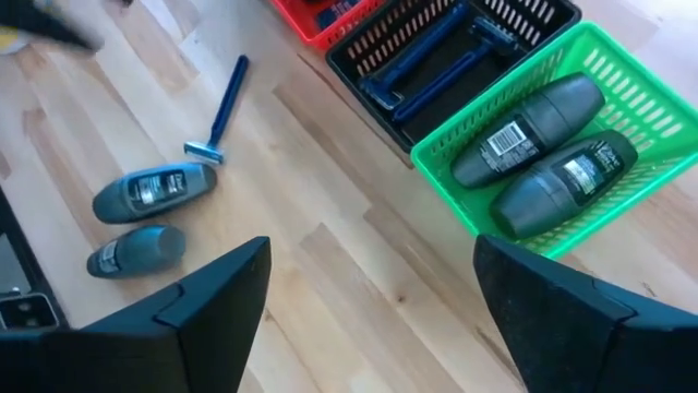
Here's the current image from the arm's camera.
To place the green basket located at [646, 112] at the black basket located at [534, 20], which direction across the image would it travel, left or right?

left

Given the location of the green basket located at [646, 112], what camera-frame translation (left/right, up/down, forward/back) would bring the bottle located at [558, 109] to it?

right 6 cm; down 0 cm; back 0 cm

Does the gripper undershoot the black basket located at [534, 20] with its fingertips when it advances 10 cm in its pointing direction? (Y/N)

Y

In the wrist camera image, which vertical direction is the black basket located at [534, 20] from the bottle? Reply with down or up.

up

